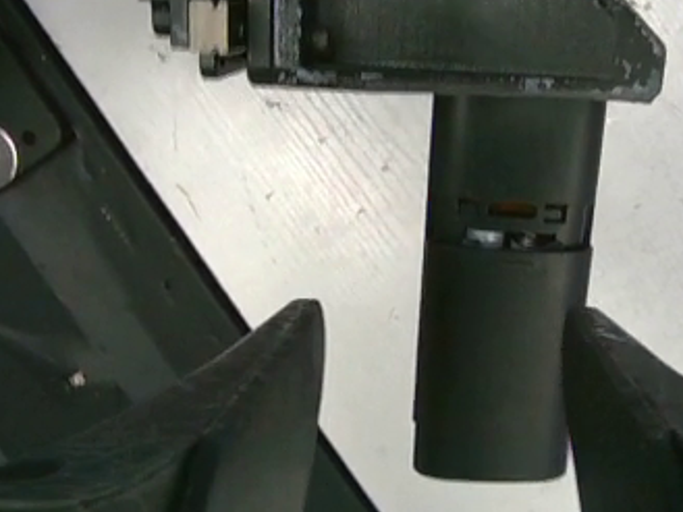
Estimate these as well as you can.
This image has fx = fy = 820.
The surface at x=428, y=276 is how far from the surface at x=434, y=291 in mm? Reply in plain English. It comes to 4 millimeters.
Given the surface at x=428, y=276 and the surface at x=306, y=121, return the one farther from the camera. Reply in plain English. The surface at x=306, y=121 is farther.
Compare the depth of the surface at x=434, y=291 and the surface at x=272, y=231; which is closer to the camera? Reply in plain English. The surface at x=434, y=291, I think.
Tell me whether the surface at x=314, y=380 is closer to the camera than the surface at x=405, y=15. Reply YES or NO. YES
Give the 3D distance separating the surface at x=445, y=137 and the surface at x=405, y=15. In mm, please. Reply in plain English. Best guess: 30 millimeters.
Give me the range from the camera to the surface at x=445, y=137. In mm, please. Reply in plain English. Approximately 181 millimeters.
